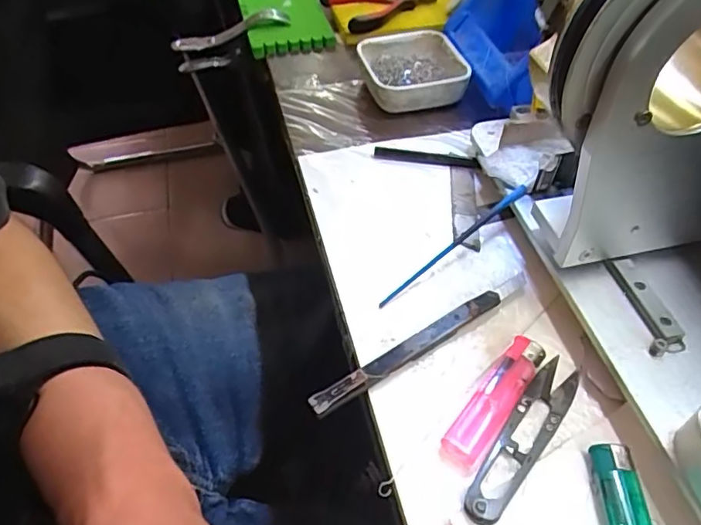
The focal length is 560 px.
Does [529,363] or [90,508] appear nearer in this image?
[90,508]

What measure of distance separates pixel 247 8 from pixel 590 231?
46.1 cm

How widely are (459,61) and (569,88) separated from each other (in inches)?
10.50

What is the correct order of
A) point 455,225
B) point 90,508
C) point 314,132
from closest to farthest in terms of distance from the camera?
point 90,508, point 455,225, point 314,132

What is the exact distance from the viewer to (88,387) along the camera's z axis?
0.238m

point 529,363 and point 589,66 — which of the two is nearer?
point 589,66

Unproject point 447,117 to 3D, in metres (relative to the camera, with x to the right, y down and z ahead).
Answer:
(0.081, -0.120, 0.461)

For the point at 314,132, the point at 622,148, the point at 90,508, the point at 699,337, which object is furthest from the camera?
the point at 314,132

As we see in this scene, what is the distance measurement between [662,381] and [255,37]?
1.571 ft

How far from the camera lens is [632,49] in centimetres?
21.2

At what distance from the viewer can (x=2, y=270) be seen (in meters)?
0.292

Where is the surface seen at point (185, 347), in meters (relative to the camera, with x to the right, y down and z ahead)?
(-0.128, 0.066, 0.441)

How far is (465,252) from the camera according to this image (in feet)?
1.199

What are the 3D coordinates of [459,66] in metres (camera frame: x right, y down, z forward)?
(0.092, -0.166, 0.469)

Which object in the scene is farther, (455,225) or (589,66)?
(455,225)

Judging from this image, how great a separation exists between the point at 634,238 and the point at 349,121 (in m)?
0.249

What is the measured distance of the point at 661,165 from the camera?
0.265 m

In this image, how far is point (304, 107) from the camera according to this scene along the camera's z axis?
0.488 m

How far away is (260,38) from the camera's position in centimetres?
56.2

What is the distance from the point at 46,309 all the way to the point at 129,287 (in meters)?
0.185

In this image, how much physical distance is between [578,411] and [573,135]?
0.142 m

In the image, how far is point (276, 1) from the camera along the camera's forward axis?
2.039 feet

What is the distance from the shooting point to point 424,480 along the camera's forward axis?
0.886 feet
